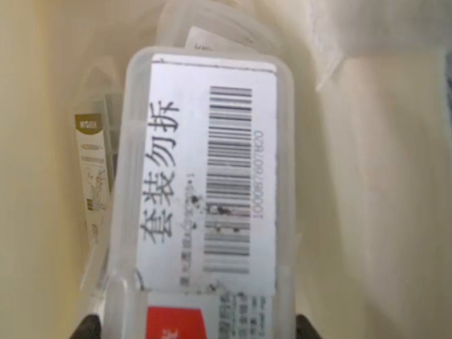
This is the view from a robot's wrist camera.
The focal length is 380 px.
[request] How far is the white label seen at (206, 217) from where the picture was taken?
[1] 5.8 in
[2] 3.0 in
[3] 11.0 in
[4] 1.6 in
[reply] [2]
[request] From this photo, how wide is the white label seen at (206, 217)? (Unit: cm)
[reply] 2.7 cm
